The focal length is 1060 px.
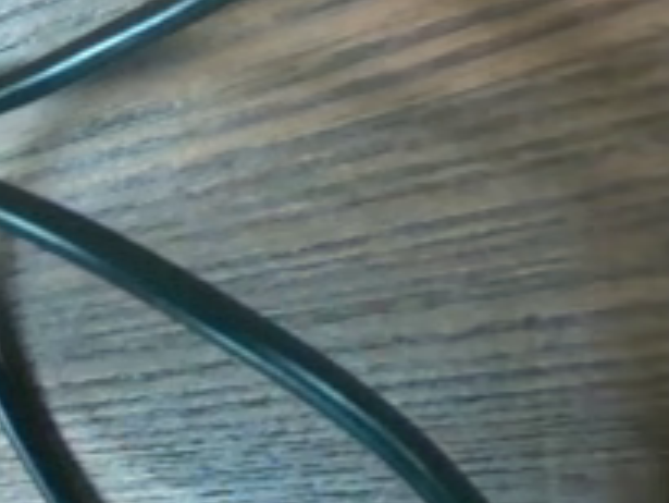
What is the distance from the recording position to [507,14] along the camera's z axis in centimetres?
9.2

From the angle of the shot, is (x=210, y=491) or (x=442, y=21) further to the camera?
(x=210, y=491)

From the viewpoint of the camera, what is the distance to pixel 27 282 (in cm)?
11.4

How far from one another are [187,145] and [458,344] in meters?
0.032

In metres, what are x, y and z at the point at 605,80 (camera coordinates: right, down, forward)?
(0.022, -0.015, 0.093)

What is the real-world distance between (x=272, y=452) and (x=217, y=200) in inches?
1.11

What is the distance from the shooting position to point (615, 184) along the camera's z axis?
96mm

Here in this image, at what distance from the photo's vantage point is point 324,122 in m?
0.099

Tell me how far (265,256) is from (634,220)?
34mm

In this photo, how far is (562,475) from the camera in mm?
107

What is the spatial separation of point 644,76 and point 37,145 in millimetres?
58

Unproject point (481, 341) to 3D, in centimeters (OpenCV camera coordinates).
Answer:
(1.3, 0.8, 10.4)

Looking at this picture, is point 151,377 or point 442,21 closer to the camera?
point 442,21

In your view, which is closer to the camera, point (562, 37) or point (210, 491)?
point (562, 37)

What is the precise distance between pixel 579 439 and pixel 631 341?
0.011 meters

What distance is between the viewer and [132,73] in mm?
102

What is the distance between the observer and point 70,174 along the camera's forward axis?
0.107 metres

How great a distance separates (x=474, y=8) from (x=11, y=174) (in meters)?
0.051

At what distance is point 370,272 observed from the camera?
0.104 meters

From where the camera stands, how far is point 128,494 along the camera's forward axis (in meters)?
0.121

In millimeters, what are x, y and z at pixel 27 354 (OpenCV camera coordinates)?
(-35, 12, 117)
